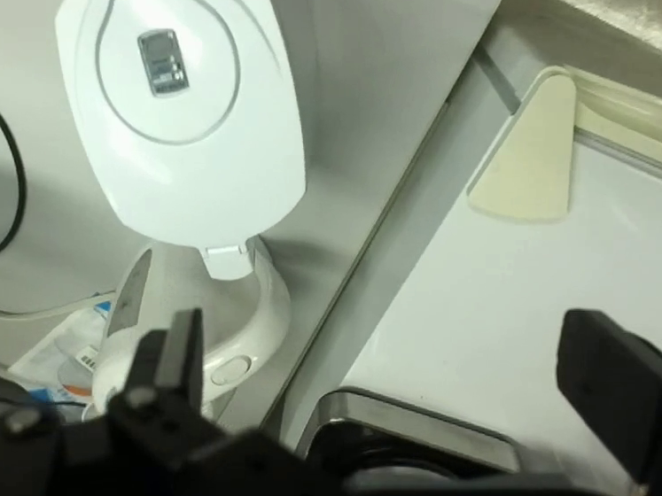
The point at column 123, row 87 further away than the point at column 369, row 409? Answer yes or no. no
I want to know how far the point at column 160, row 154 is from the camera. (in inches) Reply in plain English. 16.4 inches, roughly.
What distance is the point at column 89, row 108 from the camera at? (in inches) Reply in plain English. I'd say 15.8 inches.
